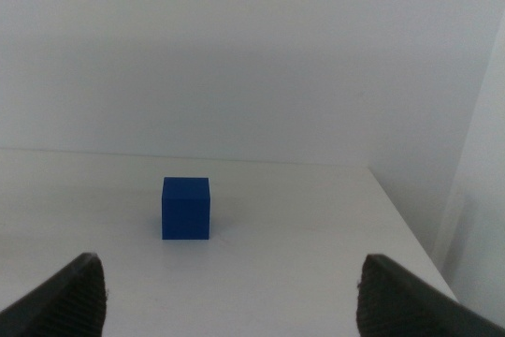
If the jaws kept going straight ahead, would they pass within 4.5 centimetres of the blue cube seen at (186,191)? No.
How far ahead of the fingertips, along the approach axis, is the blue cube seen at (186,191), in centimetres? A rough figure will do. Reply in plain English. The forward distance from the fingertips along the gripper's axis to the blue cube seen at (186,191) is 31 centimetres.
